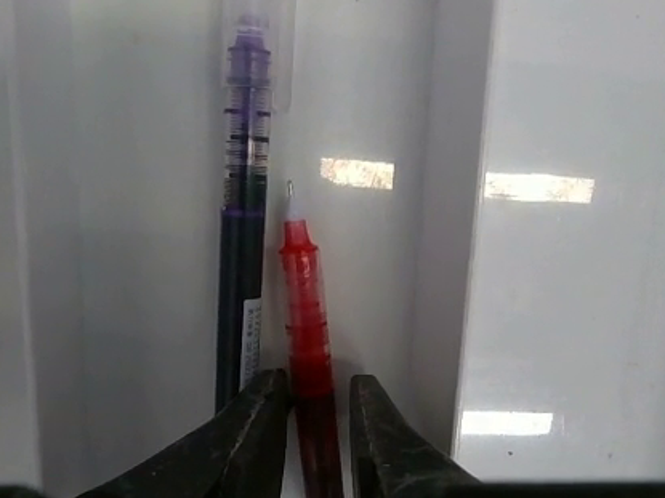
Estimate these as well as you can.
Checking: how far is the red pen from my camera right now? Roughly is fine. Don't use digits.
fourteen centimetres
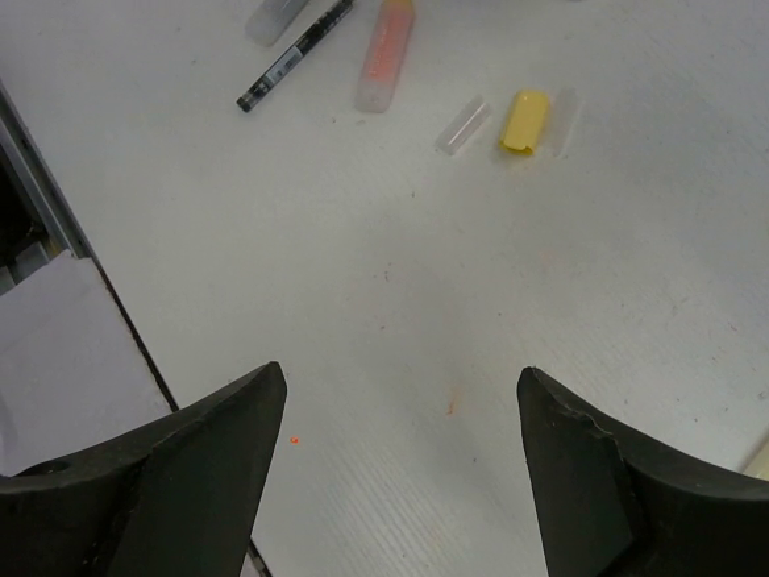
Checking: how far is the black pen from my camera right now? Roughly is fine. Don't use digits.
thirty-seven centimetres
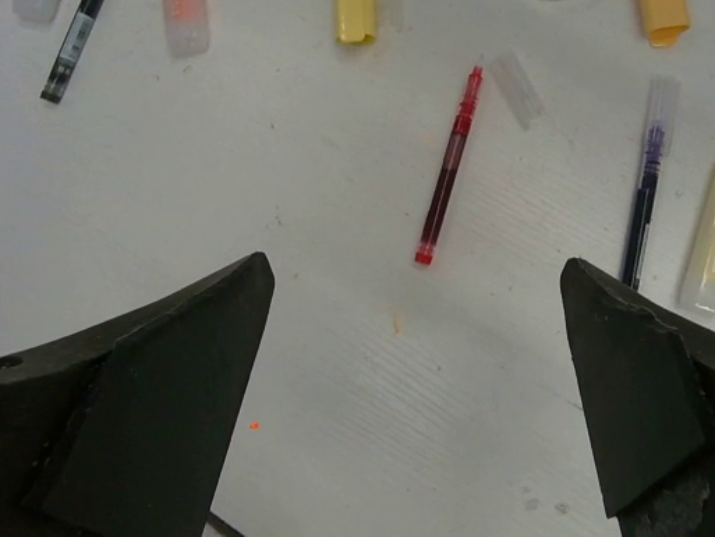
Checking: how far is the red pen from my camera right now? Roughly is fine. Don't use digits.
thirty-one centimetres
